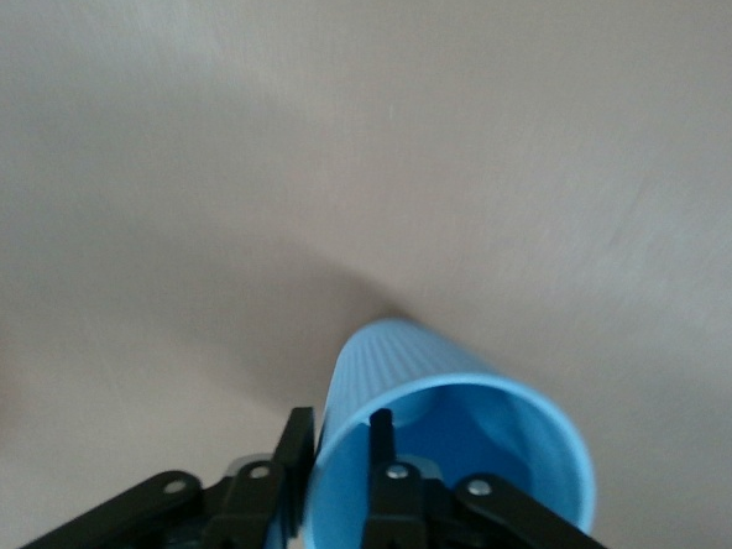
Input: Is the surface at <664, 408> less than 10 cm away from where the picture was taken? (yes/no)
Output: No.
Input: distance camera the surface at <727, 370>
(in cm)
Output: Approx. 22.0 cm.
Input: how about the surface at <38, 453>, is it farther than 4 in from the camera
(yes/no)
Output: Yes.
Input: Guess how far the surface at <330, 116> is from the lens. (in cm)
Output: Approx. 20.8 cm.
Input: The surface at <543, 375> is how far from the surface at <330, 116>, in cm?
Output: Approx. 15.4 cm.
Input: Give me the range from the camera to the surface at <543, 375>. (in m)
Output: Approx. 0.225 m.
